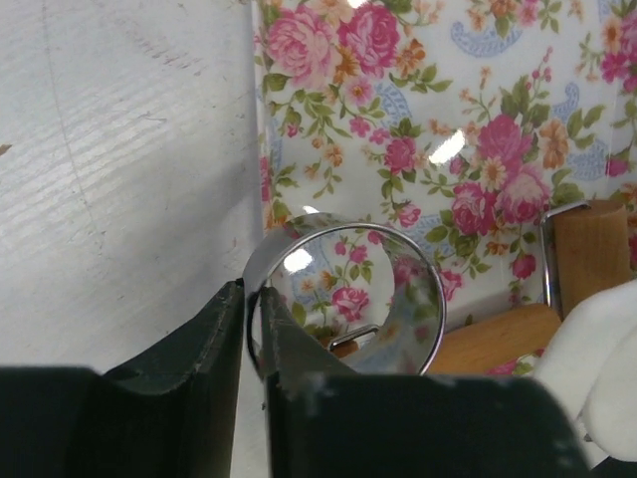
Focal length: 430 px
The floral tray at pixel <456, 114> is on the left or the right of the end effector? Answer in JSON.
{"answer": "right"}
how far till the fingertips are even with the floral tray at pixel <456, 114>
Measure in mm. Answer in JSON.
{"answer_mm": 103}
